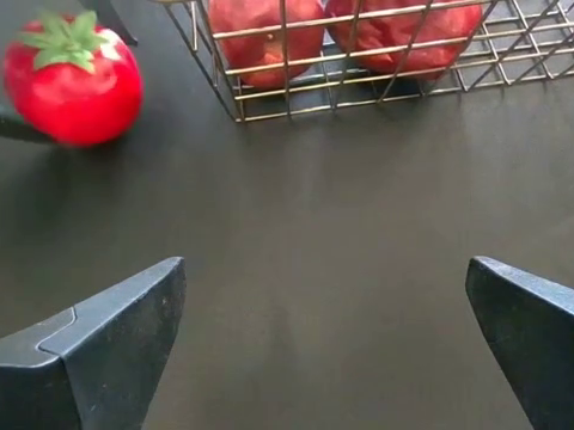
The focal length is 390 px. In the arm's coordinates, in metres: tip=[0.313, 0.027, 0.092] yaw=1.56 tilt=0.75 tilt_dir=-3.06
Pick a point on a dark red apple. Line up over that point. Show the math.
Dark red apple: at (451, 23)
Where the gripper would land: (337, 324)
Error right in the image ≈ 0.063 m
Error up in the image ≈ 0.146 m
Image right, in the arm's axes = (cos(yaw), sin(yaw)) = (cos(1.56), sin(1.56)) = (0.011, 1.000)
Image up, in the arm's axes = (-sin(yaw), cos(yaw)) = (-1.000, 0.011)
Move = error right × image right + error up × image up = 0.063 × (0.011, 1.000) + 0.146 × (-1.000, 0.011) = (-0.145, 0.065) m
Target = tip + move = (0.313, 0.027) + (-0.145, 0.065) = (0.168, 0.092) m
Distance to move = √((-0.145)² + 0.065²) = 0.159 m
Lined up before the move (within 0.02 m)? 0.159 ≥ 0.02, so no
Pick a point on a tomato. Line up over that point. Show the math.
Tomato: at (71, 71)
Where the gripper would land: (337, 324)
Error right in the image ≈ -0.130 m
Error up in the image ≈ 0.116 m
Image right, in the arm's axes = (cos(yaw), sin(yaw)) = (cos(1.56), sin(1.56)) = (0.011, 1.000)
Image up, in the arm's axes = (-sin(yaw), cos(yaw)) = (-1.000, 0.011)
Move = error right × image right + error up × image up = -0.130 × (0.011, 1.000) + 0.116 × (-1.000, 0.011) = (-0.117, -0.129) m
Target = tip + move = (0.313, 0.027) + (-0.117, -0.129) = (0.196, -0.102) m
Distance to move = √((-0.117)² + (-0.129)²) = 0.174 m
Lined up before the move (within 0.02 m)? 0.174 ≥ 0.02, so no
